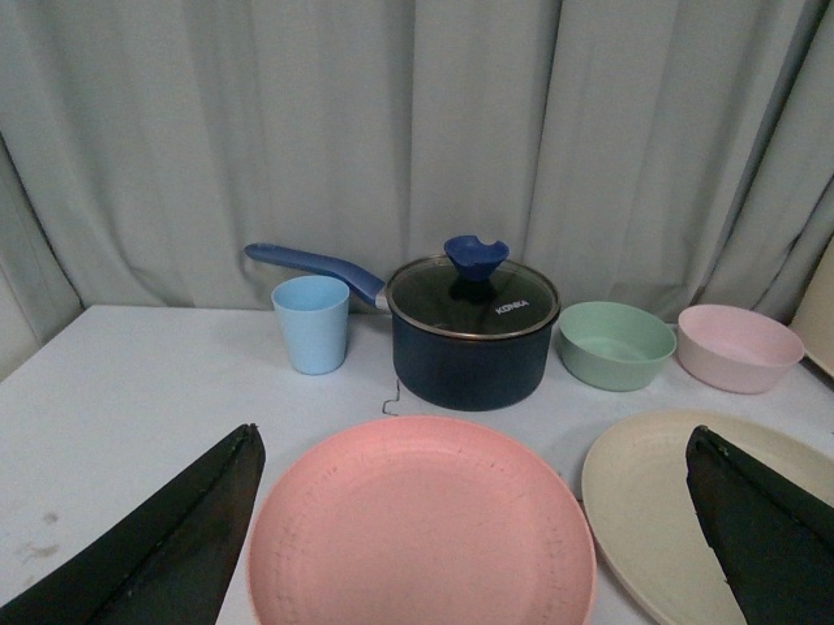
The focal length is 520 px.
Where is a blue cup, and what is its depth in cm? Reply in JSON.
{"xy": [317, 313], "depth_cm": 49.1}
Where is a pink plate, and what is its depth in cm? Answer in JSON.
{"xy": [409, 520], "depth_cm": 38.6}
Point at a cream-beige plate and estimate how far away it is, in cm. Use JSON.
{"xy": [635, 494], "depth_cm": 40.6}
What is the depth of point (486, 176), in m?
0.529
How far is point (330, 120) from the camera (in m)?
0.496
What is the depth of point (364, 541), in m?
0.369
